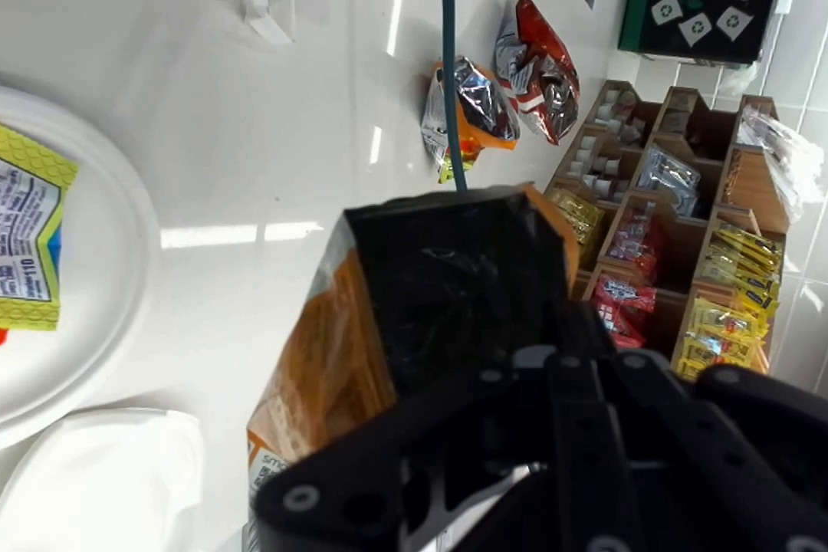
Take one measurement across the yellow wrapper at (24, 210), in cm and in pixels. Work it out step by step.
Real size ≈ 7.8 cm
Edges: (24, 135), (24, 330)
Apparent size = 330 - 135 = 195 px
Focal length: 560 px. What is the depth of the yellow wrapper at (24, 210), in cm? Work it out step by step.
Depth = focal length · real size / apparent size = 560 · 7.8 / 195 = 22.4 cm
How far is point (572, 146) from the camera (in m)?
1.033
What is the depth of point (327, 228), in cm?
43.1
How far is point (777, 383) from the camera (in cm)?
11.8
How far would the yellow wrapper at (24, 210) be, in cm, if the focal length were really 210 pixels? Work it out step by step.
Depth = focal length · real size / apparent size = 210 · 7.8 / 195 = 8.4 cm
